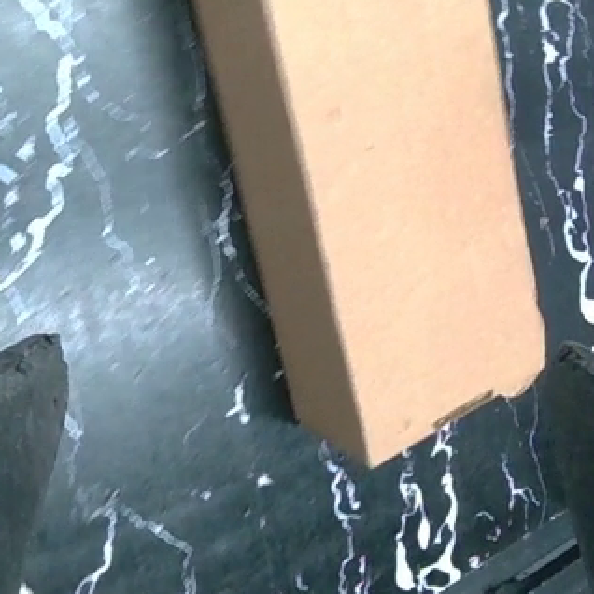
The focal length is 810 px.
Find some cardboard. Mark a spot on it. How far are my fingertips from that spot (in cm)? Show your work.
Where the fingertips would meet: pixel (303, 356), depth ≈ 14.9 cm
Cardboard: pixel (344, 4), depth ≈ 25.1 cm
Forward = object depth - fingertip depth = 25.1 - 14.9 = 10.2 cm
Right of the fingertips ≈ 1.1 cm
Down from the fingertips ≈ -9.7 cm
Distance = √(forward² + right² + down²) = √(10.2² + 1.1² + (-9.7)²) = 14.1 cm
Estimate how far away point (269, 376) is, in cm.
31.8
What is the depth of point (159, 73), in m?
0.276
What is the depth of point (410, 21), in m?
0.267
